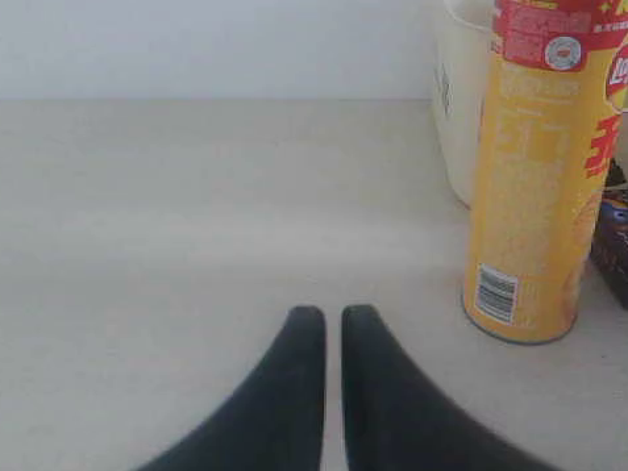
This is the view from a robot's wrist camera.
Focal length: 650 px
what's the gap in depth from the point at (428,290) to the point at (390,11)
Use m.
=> roughly 0.205 m
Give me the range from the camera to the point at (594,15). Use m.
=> roughly 0.264 m
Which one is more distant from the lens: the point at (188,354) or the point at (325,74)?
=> the point at (325,74)
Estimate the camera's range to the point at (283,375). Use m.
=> roughly 0.090 m
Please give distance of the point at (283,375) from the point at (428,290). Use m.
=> roughly 0.331 m
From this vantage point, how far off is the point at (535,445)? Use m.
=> roughly 0.314 m
